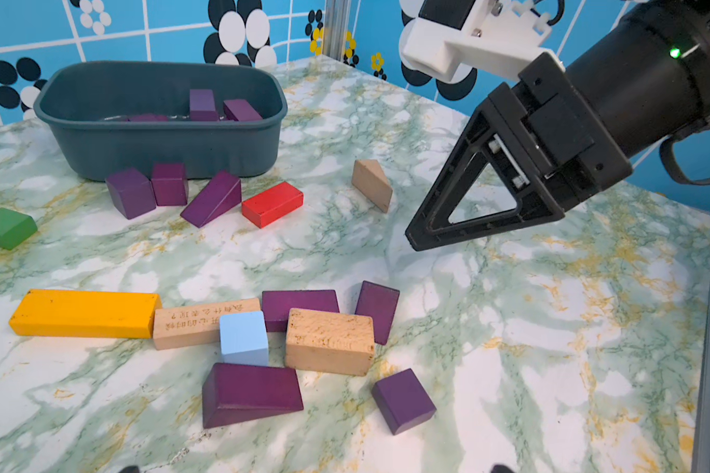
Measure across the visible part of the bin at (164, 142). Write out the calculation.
Actual size ≈ 22.2 cm
Opposite edges: (45, 122), (284, 116)
Size in the image = √((284 − 45)² + (122 − 116)²) = 239 px
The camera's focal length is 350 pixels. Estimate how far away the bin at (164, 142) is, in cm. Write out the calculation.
Depth = focal length × actual size / size in the image = 350 × 22.2 / 239 = 32.5 cm
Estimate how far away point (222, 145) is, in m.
0.361
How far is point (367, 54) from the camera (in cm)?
75.5
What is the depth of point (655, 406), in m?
0.259
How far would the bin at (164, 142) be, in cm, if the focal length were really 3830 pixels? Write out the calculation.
Depth = focal length × actual size / size in the image = 3830 × 22.2 / 239 = 355.8 cm
